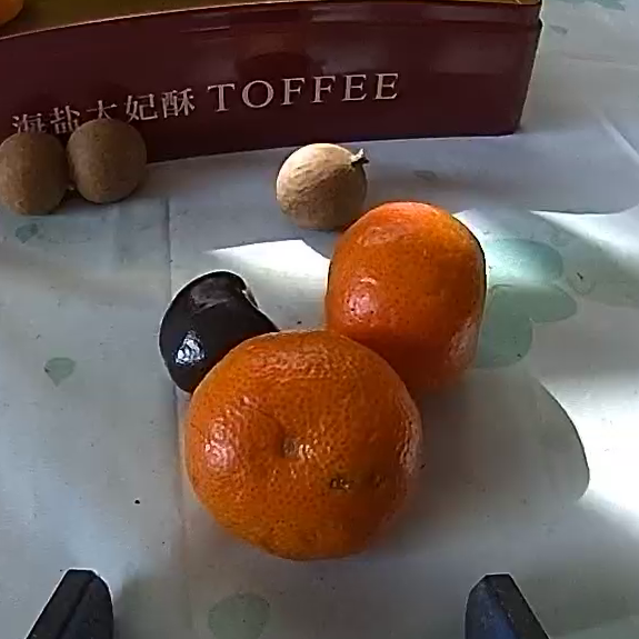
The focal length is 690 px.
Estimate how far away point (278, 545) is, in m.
0.114
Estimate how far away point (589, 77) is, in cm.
25.9
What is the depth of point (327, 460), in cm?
10.9
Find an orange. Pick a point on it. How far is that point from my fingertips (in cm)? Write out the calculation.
Where the fingertips would meet: pixel (285, 581), depth ~ 13.1 cm
Orange: pixel (303, 431), depth ~ 11.0 cm
Forward = object depth - fingertip depth = 11.0 - 13.1 = -2.1 cm
Right of the fingertips ~ 0.3 cm
Down from the fingertips ~ -3.0 cm
Distance = sqrt(forward**2 + right**2 + down**2) = sqrt((-2.1)**2 + 0.3**2 + (-3.0)**2) = 3.7 cm
